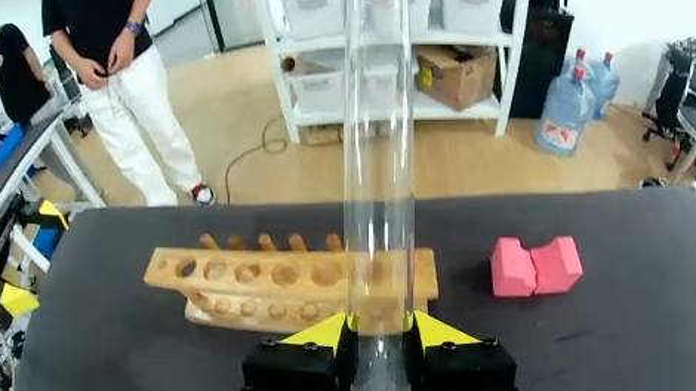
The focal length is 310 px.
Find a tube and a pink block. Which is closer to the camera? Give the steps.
Tube: pixel (376, 211), depth ≈ 9.5 cm
Pink block: pixel (513, 267), depth ≈ 26.2 cm
Depths: 9.5 < 26.2
Closer: tube
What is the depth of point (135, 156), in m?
1.058
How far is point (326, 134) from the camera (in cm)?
168.7
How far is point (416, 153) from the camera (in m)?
1.582
